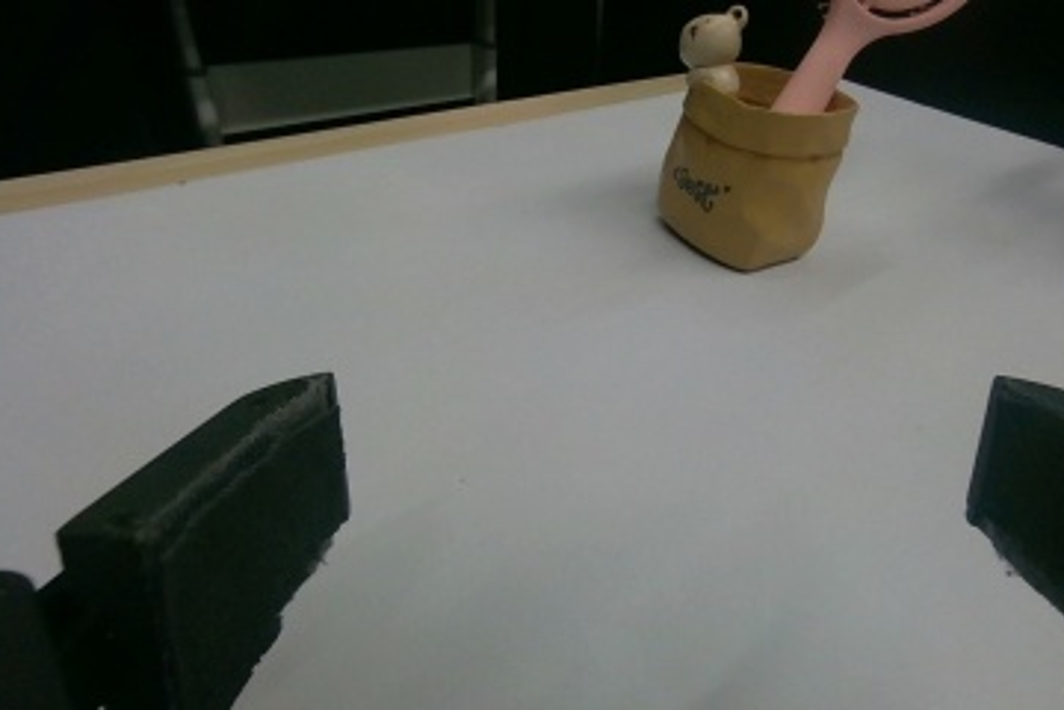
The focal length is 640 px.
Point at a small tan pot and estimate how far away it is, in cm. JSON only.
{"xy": [749, 164], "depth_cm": 28.0}
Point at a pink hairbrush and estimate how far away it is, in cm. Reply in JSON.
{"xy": [829, 54], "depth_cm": 28.7}
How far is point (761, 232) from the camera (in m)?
0.298
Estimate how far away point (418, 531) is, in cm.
18.3
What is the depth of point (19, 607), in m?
0.048
